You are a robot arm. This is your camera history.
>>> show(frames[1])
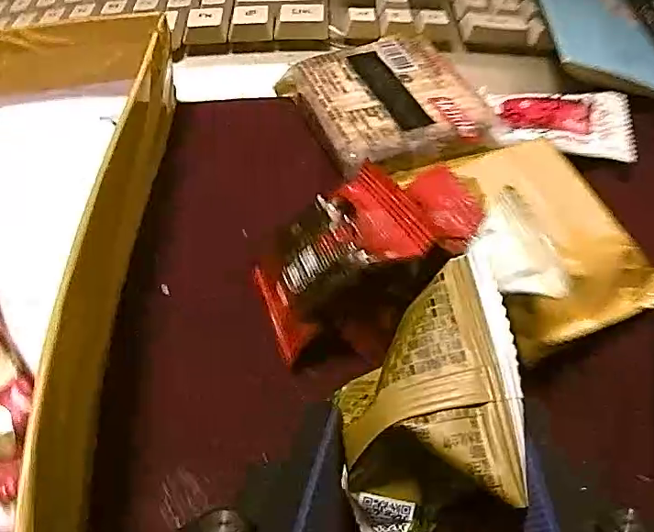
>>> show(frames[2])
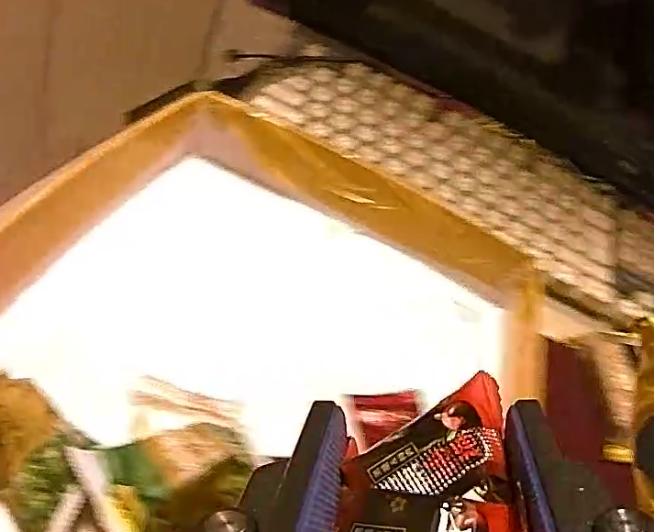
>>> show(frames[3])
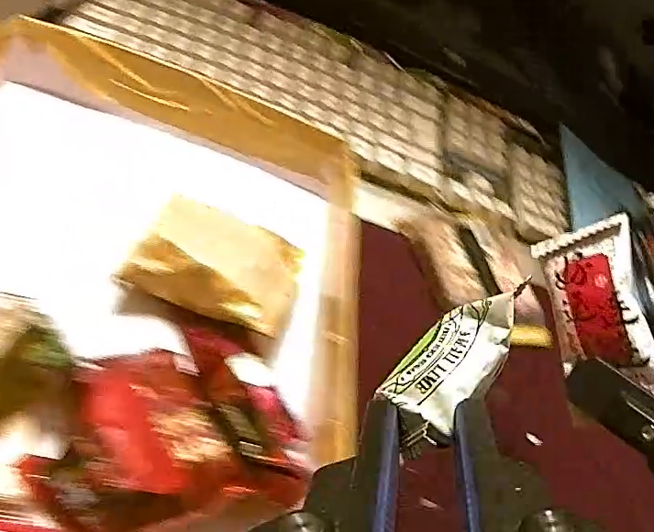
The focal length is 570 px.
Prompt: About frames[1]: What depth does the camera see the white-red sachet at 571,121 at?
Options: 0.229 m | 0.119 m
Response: 0.229 m

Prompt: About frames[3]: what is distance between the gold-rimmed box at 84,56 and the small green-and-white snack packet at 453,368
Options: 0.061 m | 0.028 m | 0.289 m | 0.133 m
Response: 0.289 m

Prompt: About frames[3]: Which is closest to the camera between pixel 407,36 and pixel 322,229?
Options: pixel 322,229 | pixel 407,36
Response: pixel 322,229

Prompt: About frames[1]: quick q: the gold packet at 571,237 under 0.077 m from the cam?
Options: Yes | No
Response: No

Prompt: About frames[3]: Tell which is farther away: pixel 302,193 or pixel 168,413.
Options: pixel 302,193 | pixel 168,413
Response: pixel 302,193

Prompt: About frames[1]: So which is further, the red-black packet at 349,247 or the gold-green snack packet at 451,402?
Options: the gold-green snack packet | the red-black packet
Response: the red-black packet

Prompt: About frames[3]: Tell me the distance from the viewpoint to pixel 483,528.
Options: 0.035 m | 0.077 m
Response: 0.077 m

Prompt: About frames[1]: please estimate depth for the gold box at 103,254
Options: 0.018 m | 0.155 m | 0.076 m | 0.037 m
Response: 0.155 m

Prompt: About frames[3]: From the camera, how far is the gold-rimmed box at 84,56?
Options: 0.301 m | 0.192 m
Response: 0.301 m

